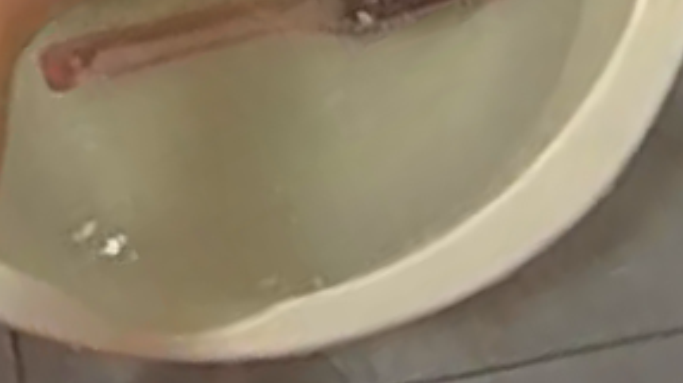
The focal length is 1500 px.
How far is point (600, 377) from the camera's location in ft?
2.411

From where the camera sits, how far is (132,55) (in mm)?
715

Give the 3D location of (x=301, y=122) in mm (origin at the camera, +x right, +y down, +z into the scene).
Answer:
(-20, -34, 738)

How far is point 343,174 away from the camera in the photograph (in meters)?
0.725

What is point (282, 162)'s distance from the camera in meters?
0.732

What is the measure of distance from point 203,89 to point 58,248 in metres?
0.106

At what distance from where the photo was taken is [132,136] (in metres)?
0.741

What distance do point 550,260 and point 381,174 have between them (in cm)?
9.3

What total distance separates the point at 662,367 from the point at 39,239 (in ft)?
1.002

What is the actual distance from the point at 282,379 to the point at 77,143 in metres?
0.152

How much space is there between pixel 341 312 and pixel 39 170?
218 millimetres

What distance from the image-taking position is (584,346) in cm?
73.6

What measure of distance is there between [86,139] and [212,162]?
63 mm

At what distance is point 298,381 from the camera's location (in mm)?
742

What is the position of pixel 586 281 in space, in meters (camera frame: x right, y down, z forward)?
(0.120, 0.044, 0.732)

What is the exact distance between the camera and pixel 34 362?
29.57 inches

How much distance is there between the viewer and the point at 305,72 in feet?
2.447

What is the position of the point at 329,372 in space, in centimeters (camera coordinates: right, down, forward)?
(-0.6, 8.8, 74.2)
